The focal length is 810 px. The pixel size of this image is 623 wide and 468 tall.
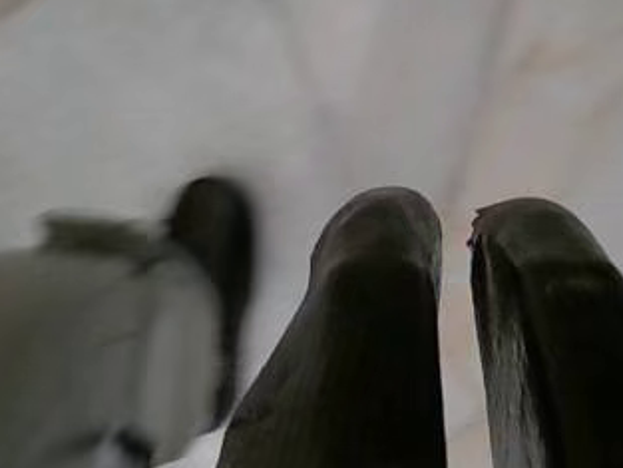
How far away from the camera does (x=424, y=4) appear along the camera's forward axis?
0.614 meters

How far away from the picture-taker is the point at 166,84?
62.3 centimetres

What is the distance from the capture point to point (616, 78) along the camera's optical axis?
62.4cm

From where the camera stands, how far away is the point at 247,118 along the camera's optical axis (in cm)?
62.9

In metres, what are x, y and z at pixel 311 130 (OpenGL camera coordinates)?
(0.001, 0.083, -0.631)

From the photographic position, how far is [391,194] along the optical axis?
9.6 cm

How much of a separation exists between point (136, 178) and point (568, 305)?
1.940 feet

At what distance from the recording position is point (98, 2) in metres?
0.611

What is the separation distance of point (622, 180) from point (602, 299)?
0.614m

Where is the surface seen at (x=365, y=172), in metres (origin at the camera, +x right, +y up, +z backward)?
(0.044, 0.050, -0.638)

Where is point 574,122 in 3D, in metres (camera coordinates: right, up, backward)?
(0.215, 0.091, -0.630)

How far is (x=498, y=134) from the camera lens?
24.91 inches

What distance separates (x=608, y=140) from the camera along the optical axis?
24.87 inches

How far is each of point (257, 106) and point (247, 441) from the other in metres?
0.574

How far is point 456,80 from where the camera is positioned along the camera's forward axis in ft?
2.051
